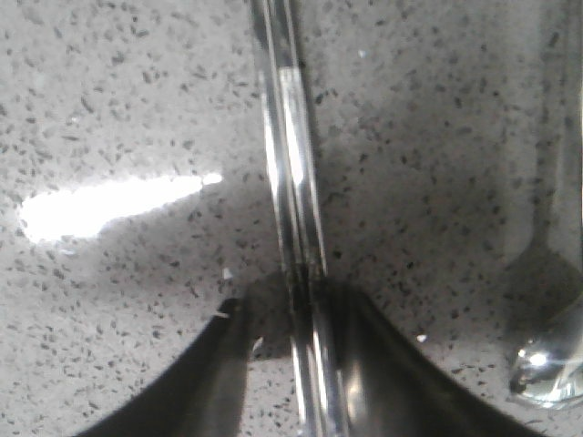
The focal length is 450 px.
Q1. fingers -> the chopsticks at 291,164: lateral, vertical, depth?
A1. 0 cm left, 4 cm up and 1 cm forward to reach the chopsticks at 291,164.

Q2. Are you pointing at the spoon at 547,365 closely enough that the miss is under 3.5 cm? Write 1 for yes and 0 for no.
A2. 0

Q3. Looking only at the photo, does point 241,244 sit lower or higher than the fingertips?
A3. In the photo, point 241,244 appears higher than the fingertips.

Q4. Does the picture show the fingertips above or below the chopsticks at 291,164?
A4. In the picture, the fingertips are below the chopsticks at 291,164.

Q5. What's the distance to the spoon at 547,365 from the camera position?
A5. 13 cm.

